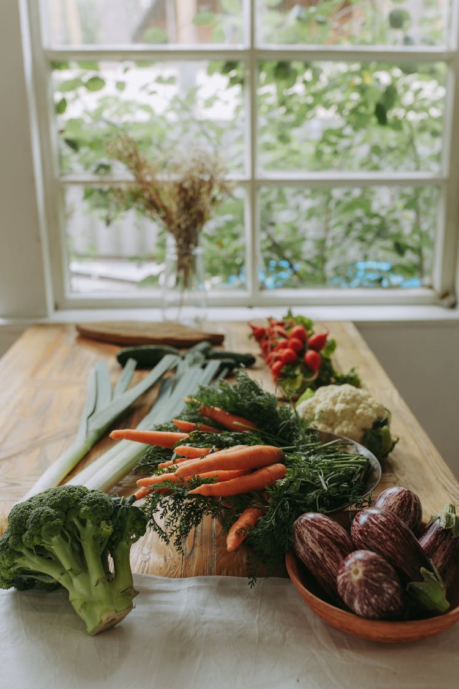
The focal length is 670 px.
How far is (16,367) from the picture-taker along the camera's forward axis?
6.26 ft

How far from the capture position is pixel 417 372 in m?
2.51

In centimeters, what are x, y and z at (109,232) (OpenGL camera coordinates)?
(-48, 45, -266)

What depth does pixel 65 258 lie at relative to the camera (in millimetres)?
2627

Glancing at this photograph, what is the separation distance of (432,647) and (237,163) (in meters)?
2.08

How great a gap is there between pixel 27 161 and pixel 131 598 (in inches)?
73.1

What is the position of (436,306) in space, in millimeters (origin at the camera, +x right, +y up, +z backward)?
(819, 150, -2645)

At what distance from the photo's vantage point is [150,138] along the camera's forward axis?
2.55m

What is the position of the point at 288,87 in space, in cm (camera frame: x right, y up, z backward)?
(22, 96, -249)

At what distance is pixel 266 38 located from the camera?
8.09 feet

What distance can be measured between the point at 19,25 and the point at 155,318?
1.09 m

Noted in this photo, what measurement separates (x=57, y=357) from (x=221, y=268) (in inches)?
35.6

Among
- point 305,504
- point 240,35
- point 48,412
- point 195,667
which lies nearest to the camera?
point 195,667

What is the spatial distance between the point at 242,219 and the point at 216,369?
1.05m

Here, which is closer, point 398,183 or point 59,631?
point 59,631

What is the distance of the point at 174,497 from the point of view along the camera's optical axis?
1006 mm

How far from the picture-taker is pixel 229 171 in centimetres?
254

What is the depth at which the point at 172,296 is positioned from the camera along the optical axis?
89.0 inches

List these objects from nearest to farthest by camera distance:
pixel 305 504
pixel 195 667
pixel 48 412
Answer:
1. pixel 195 667
2. pixel 305 504
3. pixel 48 412

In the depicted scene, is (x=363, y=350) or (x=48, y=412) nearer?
(x=48, y=412)

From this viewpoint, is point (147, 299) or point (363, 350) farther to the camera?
point (147, 299)

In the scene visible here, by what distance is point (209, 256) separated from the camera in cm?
267

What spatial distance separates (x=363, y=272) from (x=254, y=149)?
0.66 m
